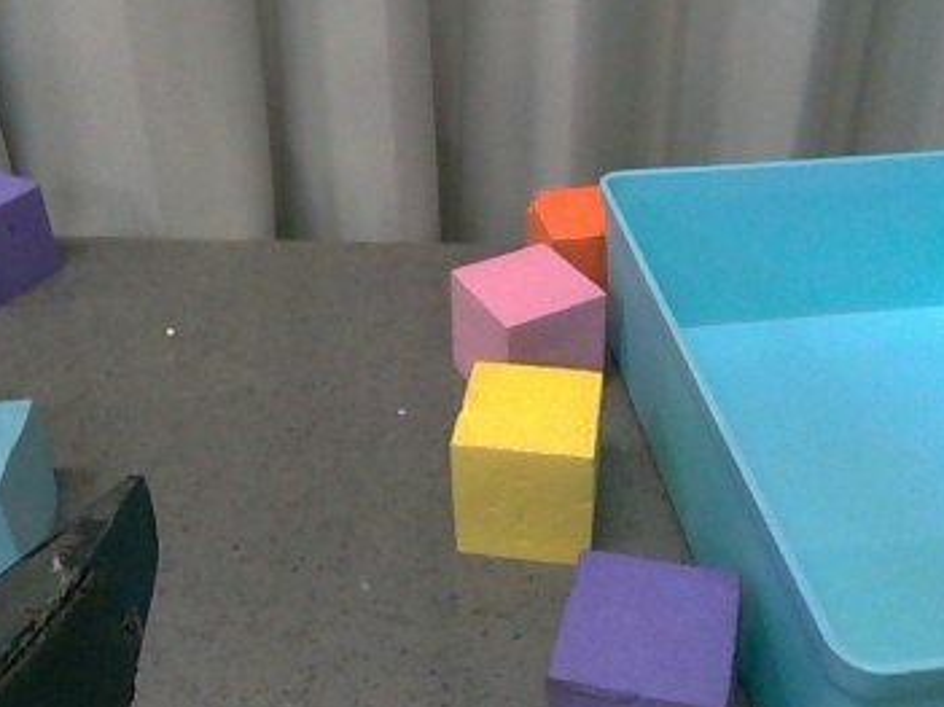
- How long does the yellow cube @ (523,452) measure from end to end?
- ~85 millimetres
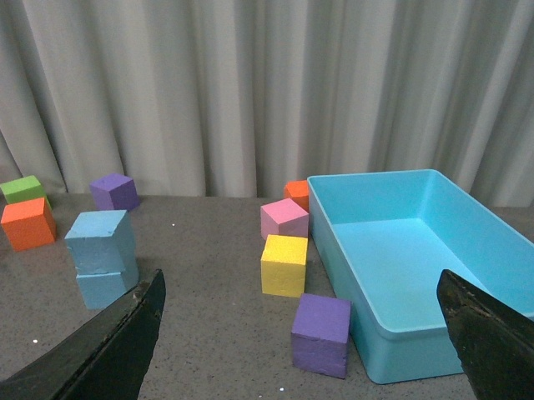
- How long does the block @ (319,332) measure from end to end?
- ~82 millimetres
